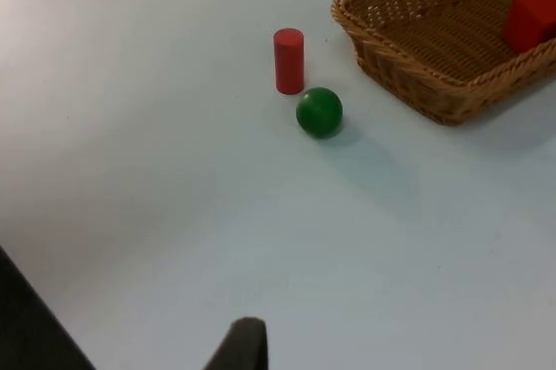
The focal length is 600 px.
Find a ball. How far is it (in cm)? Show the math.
Location: (320, 109)
Opposite edges: (309, 133), (331, 90)
Span in pixels = √((331 - 309)² + (133 - 90)²) = 48 px
True span ≈ 4.4 cm
Depth = focal length × true span / span in pixels = 600 × 4.4 / 48 = 55.0 cm
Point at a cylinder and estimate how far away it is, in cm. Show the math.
Location: (287, 40)
Opposite edges: (288, 28), (288, 93)
Span in pixels = 93 - 28 = 65 px
True span ≈ 6.3 cm
Depth = focal length × true span / span in pixels = 600 × 6.3 / 65 = 58.2 cm
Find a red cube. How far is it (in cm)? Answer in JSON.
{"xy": [543, 13], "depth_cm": 59.2}
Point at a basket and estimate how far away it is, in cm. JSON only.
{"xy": [424, 25], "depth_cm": 67.4}
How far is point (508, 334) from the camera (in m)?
0.430
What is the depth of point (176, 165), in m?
0.547
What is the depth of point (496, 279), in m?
0.461
